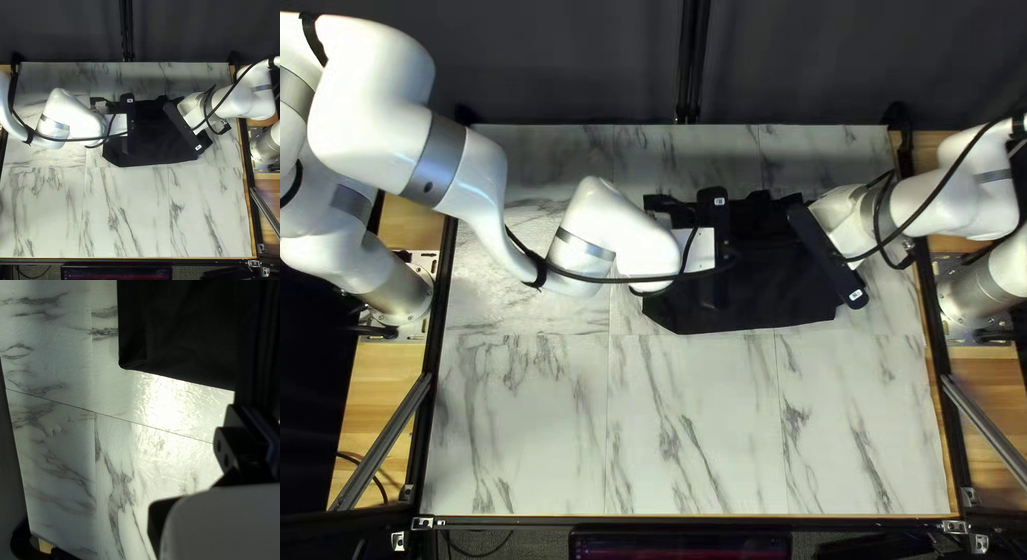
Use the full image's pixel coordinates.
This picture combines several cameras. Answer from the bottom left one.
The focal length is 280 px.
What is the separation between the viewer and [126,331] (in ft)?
0.956

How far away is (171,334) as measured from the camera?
0.888 ft

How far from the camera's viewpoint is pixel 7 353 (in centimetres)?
38.3

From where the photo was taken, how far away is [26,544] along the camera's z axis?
536 mm

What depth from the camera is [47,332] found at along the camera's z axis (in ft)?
1.119

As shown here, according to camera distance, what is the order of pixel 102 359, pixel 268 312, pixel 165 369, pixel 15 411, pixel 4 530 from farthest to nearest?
pixel 4 530
pixel 15 411
pixel 102 359
pixel 165 369
pixel 268 312

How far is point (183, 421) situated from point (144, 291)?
136 mm

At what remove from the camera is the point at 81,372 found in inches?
13.52

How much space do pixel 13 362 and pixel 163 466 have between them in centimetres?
25.0

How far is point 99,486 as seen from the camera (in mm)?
409

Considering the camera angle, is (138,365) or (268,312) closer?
(268,312)

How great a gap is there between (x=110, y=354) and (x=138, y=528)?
0.252 meters

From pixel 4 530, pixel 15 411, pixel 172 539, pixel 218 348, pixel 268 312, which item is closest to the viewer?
pixel 172 539

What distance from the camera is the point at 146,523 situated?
0.397 m

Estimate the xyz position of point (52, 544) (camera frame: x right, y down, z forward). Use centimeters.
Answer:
(-17.0, 24.2, 53.2)

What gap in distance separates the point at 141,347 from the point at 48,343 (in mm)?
130

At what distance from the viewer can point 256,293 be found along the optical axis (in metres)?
0.144

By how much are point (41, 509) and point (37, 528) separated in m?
0.060

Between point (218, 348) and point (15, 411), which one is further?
point (15, 411)

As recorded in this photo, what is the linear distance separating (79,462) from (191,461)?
171 mm

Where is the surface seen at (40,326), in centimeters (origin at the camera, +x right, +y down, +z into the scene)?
(-12.2, -11.4, 34.2)

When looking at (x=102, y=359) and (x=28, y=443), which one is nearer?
(x=102, y=359)

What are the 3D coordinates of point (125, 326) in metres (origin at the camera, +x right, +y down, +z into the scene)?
(-0.016, -0.096, 0.290)
